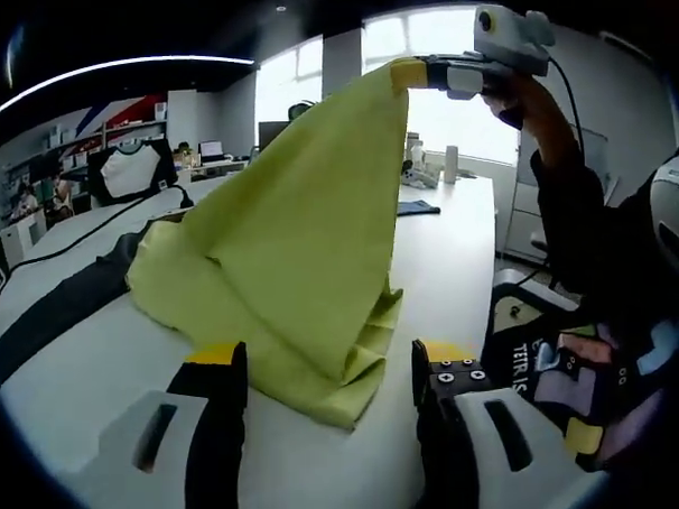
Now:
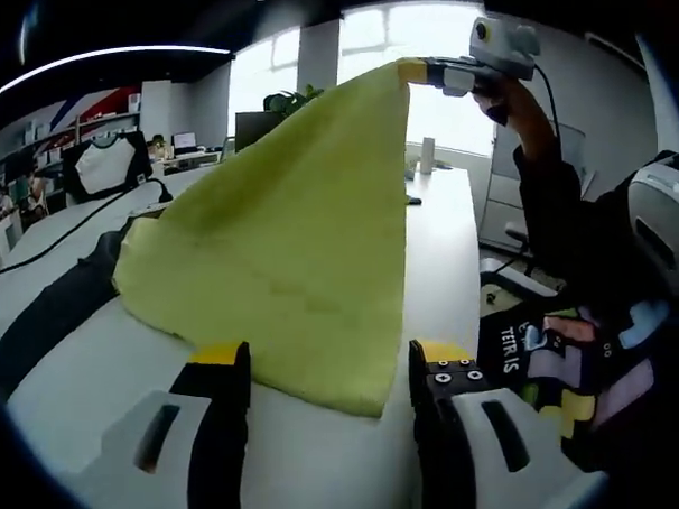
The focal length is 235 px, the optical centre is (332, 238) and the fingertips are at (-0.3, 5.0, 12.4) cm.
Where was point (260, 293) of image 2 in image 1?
[260, 296]
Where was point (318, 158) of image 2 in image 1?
[320, 166]
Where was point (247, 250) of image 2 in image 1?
[250, 255]
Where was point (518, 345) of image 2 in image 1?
[529, 364]
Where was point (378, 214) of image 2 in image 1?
[370, 221]
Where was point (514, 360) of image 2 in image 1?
[523, 380]
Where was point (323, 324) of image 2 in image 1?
[316, 331]
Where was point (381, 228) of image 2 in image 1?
[372, 235]
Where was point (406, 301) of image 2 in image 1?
[413, 308]
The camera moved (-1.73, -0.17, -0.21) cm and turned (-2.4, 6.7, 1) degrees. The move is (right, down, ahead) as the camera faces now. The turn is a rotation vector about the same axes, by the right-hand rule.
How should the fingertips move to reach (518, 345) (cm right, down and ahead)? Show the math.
In image 1: (529, 364)
Lens distortion: too large to triangulate
Estimated depth ≈ 14.6 cm
Right of the camera ≈ 16.8 cm
Down from the camera ≈ 9.7 cm
Offset = (right, down, depth) − fingertips = (16.8, 9.7, 14.6) − (-0.3, 5.0, 12.4) = (17.1, 4.7, 2.2) cm
Would the fingertips close on that exact spot? no
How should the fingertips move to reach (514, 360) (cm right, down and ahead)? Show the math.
In image 1: (523, 380)
Lens distortion: too large to triangulate
Estimated depth ≈ 13.5 cm
Right of the camera ≈ 15.6 cm
Down from the camera ≈ 10.5 cm
Offset = (right, down, depth) − fingertips = (15.6, 10.5, 13.5) − (-0.3, 5.0, 12.4) = (15.9, 5.5, 1.1) cm
Would the fingertips close on that exact spot? no
